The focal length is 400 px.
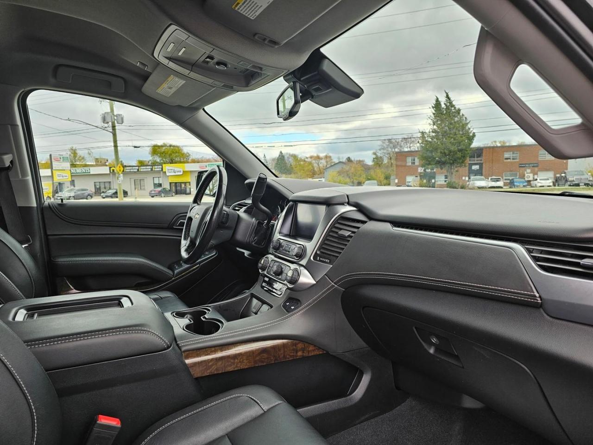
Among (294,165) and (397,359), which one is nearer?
(397,359)

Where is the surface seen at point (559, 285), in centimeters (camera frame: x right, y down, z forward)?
(58, 14, 87)

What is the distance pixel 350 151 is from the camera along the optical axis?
213cm

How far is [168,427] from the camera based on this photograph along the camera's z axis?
3.45 ft

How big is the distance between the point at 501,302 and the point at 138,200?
2.56 metres

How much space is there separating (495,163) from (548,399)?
785 millimetres

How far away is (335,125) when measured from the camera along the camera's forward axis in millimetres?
2354

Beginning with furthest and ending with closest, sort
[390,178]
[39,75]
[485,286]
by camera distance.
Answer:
[39,75]
[390,178]
[485,286]

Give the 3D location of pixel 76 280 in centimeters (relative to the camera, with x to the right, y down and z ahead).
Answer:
(-142, 37, 254)

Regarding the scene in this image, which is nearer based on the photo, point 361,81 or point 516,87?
point 516,87

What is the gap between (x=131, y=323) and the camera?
3.90 ft

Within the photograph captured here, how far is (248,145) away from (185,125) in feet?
1.51

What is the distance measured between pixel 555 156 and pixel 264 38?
1.27 metres

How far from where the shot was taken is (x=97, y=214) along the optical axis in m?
2.75

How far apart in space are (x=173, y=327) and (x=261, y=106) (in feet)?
5.29

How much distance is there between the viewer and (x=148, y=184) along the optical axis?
113 inches

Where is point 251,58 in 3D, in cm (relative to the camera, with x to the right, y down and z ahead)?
(-21, -78, 187)

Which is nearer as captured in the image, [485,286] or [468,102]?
[485,286]

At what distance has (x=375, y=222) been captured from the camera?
1.42 meters

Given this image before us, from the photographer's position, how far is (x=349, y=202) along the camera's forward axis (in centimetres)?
156

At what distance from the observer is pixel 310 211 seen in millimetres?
1758

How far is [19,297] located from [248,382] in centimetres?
96

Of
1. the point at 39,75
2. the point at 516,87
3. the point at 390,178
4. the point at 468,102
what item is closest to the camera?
the point at 516,87
